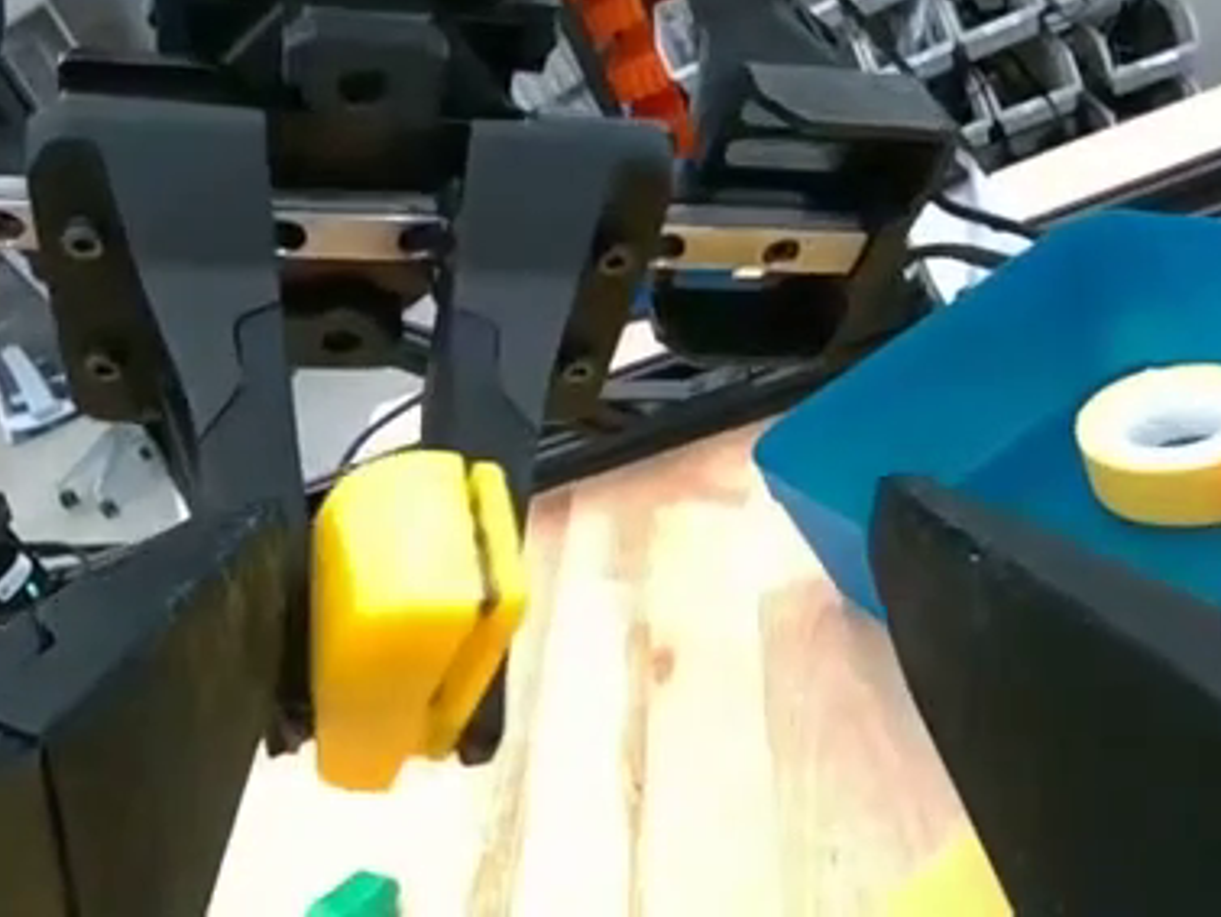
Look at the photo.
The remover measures 21 millimeters across.
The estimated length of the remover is 32 millimeters.
